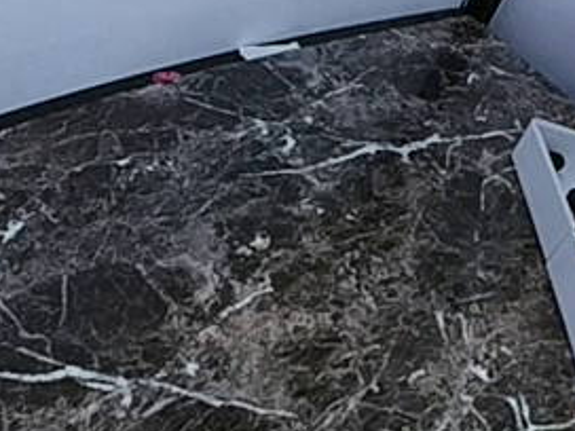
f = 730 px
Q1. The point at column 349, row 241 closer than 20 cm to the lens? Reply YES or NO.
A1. NO

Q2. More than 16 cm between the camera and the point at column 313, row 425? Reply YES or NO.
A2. YES

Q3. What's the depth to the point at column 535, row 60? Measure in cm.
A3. About 84.6 cm.

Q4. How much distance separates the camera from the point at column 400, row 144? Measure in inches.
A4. It's roughly 23.2 in from the lens.

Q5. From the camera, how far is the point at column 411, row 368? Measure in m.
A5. The point at column 411, row 368 sits about 0.431 m away.

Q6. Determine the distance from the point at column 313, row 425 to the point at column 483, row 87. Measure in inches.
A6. 17.0 in

